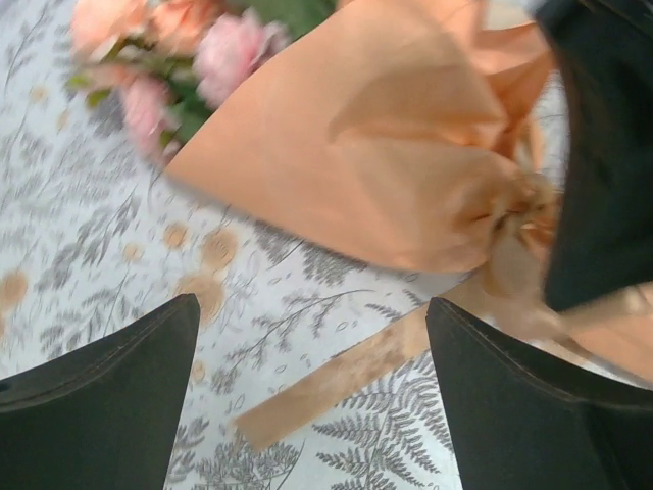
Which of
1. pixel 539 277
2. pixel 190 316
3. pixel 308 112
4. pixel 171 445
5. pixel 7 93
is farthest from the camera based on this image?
pixel 7 93

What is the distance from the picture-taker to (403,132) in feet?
0.826

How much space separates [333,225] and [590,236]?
15.7cm

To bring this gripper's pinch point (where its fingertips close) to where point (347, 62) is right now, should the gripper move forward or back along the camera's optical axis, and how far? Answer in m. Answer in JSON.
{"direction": "forward", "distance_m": 0.084}

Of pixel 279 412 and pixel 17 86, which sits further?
pixel 17 86

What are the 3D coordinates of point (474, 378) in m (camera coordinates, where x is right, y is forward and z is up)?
(0.036, 0.105, -0.032)

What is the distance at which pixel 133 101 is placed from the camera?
1.030 feet

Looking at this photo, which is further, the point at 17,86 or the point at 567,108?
the point at 17,86

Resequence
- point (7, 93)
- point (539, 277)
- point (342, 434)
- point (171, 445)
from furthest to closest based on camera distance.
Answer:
point (7, 93)
point (342, 434)
point (539, 277)
point (171, 445)

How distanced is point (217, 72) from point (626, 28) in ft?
0.702

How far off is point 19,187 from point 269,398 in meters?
0.287

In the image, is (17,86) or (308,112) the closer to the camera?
(308,112)

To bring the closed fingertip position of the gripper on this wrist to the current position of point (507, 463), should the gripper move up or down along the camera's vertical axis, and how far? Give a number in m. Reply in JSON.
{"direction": "down", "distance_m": 0.024}

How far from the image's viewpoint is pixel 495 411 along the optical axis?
0.306 ft

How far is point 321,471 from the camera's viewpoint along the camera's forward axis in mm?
280

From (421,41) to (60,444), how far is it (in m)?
0.235

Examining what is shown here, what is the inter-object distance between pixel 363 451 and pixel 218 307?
0.141m

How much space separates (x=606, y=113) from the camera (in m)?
0.123

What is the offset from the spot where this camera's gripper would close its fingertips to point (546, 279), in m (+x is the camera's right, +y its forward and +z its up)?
(0.095, 0.033, 0.006)

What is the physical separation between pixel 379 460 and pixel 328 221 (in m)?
0.157

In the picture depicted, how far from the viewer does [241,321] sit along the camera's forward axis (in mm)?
316

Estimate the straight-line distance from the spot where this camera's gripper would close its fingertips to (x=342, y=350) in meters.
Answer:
0.161

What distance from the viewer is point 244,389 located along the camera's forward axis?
11.87 inches

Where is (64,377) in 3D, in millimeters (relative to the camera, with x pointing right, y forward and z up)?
(-48, 79, -24)

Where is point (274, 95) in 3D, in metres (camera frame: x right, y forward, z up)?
(-0.027, 0.233, 0.079)

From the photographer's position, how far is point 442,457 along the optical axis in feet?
0.896

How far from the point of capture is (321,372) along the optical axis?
0.298m
